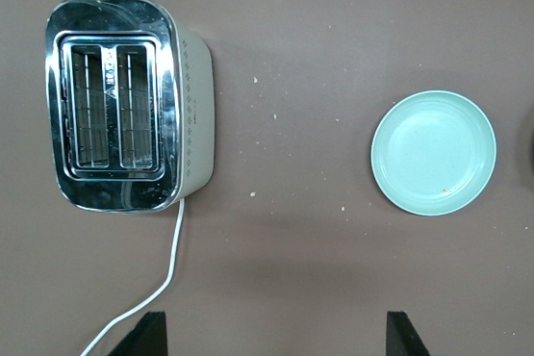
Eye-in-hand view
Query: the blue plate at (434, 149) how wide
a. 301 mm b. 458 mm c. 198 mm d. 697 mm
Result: c.
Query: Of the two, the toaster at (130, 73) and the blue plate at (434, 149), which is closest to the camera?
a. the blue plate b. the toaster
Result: b.
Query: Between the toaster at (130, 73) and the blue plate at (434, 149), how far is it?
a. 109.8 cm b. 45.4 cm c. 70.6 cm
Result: b.
